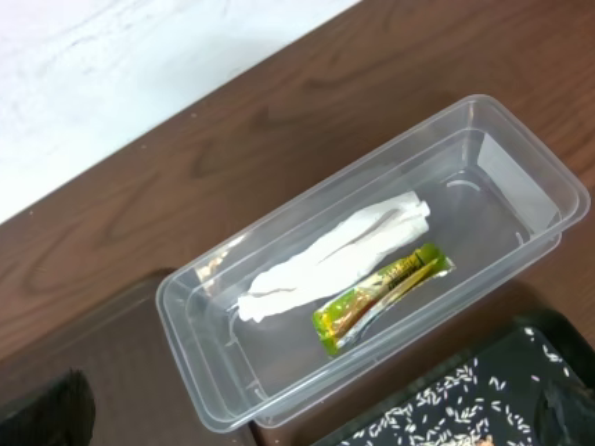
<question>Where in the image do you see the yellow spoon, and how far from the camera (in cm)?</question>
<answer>can't see any yellow spoon</answer>
<question>Where in the image do you see a white tissue, and how far from the camera (in cm)?</question>
<answer>(x=334, y=256), 41.6 centimeters</answer>
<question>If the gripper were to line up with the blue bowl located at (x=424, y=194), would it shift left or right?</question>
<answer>not found</answer>
